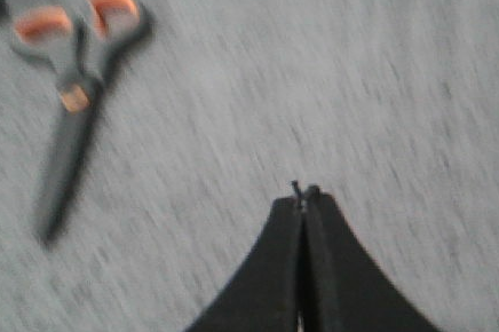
The scissors @ (48, 34) within 500 millimeters of the fingers' ends?
[A] Yes
[B] No
A
